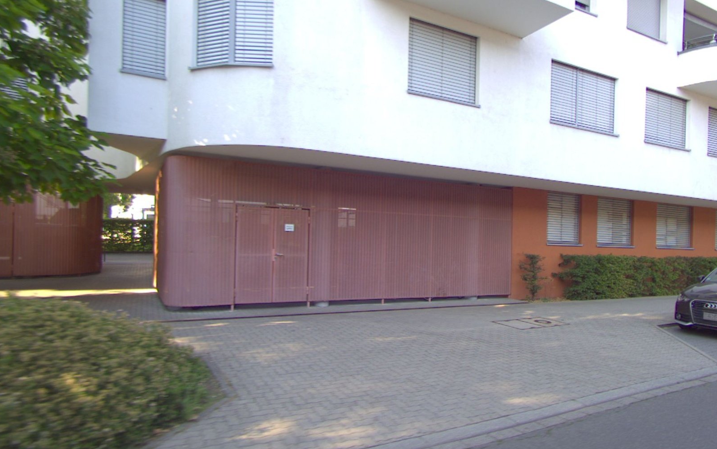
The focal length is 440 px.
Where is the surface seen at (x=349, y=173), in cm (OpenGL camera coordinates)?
(-22, 114, -1035)

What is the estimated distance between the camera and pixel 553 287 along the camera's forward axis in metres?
13.3

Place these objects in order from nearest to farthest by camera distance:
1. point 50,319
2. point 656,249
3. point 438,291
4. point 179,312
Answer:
1. point 50,319
2. point 179,312
3. point 438,291
4. point 656,249

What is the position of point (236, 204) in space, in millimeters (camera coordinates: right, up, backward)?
(-2526, 384, -9250)

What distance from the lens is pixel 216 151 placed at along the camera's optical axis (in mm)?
9002

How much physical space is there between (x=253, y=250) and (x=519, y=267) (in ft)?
25.1

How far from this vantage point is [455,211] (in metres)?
11.7

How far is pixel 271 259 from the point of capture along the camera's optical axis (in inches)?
375

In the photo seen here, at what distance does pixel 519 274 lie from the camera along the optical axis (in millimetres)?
12362

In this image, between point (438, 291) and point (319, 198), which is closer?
point (319, 198)

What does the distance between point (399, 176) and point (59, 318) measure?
28.7 feet

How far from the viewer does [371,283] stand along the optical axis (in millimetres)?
10577

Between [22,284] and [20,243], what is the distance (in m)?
1.79

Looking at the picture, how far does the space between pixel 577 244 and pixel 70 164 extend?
531 inches

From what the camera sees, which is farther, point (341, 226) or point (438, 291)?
point (438, 291)

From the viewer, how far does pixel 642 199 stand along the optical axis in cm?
1529

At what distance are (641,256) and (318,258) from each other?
35.7ft

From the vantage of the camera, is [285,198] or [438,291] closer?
[285,198]

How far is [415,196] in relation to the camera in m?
11.2

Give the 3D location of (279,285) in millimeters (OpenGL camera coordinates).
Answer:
(-1715, -1267, -9599)

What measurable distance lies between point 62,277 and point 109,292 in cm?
363

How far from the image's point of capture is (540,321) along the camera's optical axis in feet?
28.3

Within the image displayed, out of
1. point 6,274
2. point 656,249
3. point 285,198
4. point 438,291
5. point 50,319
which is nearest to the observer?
point 50,319
